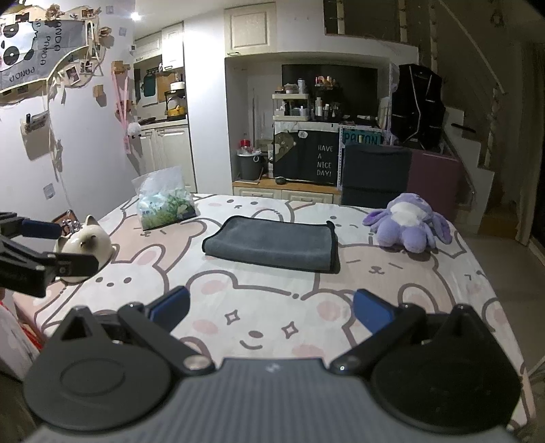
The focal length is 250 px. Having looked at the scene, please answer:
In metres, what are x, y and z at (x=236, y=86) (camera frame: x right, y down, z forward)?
(-0.356, -1.441, 2.210)

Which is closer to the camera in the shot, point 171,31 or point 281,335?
point 281,335

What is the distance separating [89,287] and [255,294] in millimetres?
396

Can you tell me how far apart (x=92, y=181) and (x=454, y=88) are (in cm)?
268.0

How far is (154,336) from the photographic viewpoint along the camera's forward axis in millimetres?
67

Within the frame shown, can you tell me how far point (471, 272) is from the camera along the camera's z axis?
0.476 meters

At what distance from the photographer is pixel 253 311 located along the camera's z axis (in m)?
0.438

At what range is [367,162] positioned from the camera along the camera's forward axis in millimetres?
1274

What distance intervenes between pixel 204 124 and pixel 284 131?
2.578 ft

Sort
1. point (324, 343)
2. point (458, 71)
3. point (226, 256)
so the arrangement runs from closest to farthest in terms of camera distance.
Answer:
point (324, 343) → point (226, 256) → point (458, 71)

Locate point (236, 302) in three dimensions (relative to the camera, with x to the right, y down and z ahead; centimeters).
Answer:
(-6.7, 13.2, 45.8)

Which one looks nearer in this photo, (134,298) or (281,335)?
(281,335)

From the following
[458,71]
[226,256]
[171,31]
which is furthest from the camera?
[171,31]

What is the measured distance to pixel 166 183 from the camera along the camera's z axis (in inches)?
27.97

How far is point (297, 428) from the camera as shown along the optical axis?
0.120 feet

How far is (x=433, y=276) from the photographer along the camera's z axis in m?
0.485

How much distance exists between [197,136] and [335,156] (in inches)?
53.76

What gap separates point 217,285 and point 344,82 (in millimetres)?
2412

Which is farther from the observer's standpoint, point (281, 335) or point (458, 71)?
point (458, 71)

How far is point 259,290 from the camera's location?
48.5 centimetres

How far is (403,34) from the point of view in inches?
54.99

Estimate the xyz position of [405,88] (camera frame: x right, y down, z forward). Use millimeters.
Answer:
(1074, -1158, 1606)

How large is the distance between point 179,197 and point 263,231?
0.930ft
